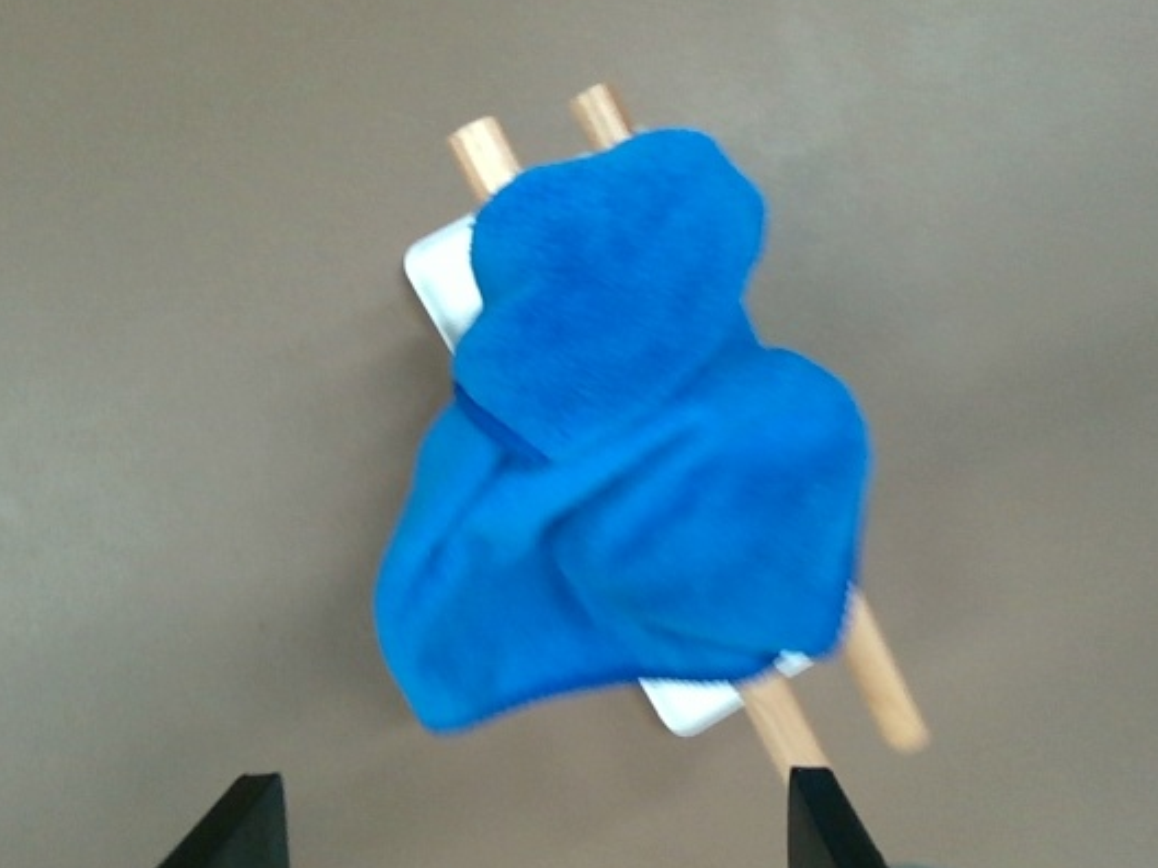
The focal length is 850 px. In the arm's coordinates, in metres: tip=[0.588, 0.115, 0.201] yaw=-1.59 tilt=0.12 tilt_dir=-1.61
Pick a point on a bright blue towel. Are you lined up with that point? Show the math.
Bright blue towel: pixel (634, 505)
Spot straight below the gripper: (523, 632)
Gap right in the picture ~ 0.030 m
Gap up in the picture ~ 0.046 m
Picture right, in the arm's axes = (cos(yaw), sin(yaw)) = (cos(-1.59), sin(-1.59)) = (-0.019, -1.000)
Picture up, in the arm's axes = (-sin(yaw), cos(yaw)) = (1.000, -0.019)
Move = gap right * picture right + gap up * picture up = 0.030 * (-0.019, -1.000) + 0.046 * (1.000, -0.019) = (0.045, -0.031) m
Goal = tip + move = (0.588, 0.115) + (0.045, -0.031) = (0.633, 0.084) m
Distance to move = sqrt(0.045**2 + (-0.031)**2) = 0.055 m
Lined up (within 0.02 m)? 0.055 >= 0.02, so no
